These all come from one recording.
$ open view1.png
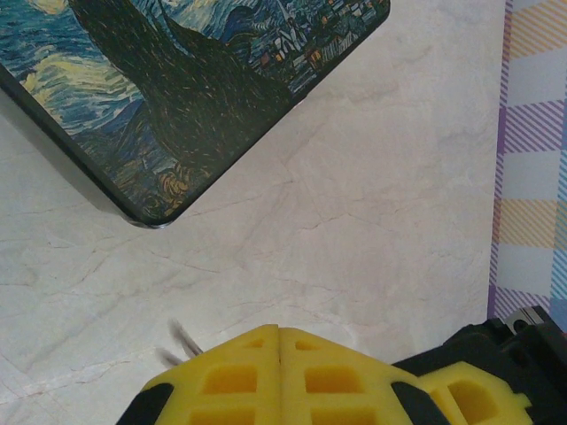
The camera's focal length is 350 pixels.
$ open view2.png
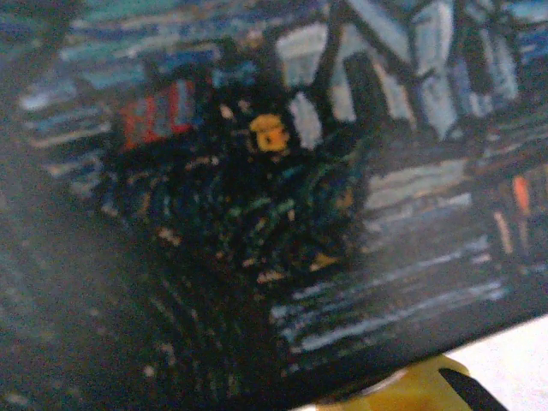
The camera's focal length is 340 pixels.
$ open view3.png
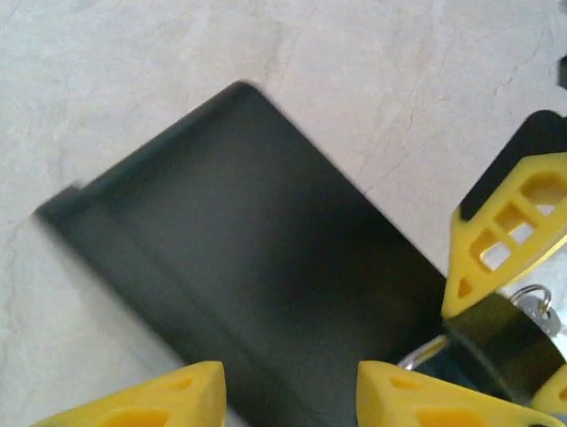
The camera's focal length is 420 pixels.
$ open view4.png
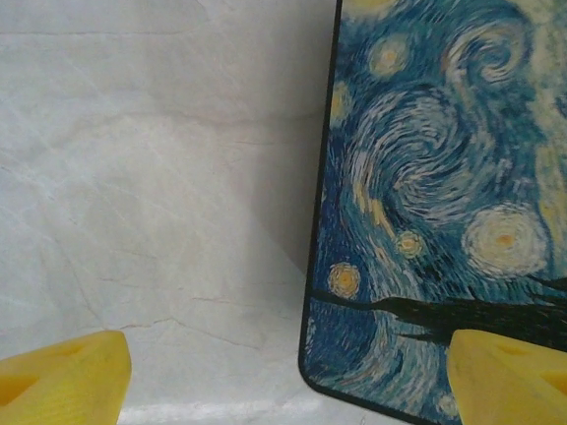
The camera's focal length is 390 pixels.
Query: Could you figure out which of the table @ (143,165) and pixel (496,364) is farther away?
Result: The table @ (143,165)
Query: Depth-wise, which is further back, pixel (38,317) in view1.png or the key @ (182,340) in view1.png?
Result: The key @ (182,340) in view1.png
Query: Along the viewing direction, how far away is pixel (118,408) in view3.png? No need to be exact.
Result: 0.07 m
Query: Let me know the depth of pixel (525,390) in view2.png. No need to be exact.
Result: 0.16 m
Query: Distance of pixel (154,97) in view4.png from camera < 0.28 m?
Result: Yes
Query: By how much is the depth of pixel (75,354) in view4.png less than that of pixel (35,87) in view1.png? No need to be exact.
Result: 0.05 m
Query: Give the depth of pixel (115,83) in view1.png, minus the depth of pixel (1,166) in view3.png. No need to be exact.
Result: -0.14 m
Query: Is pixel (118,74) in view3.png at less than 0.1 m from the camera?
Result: No
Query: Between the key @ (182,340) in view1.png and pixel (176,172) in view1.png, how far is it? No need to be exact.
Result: 0.16 m
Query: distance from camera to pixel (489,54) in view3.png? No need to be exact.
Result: 0.45 m
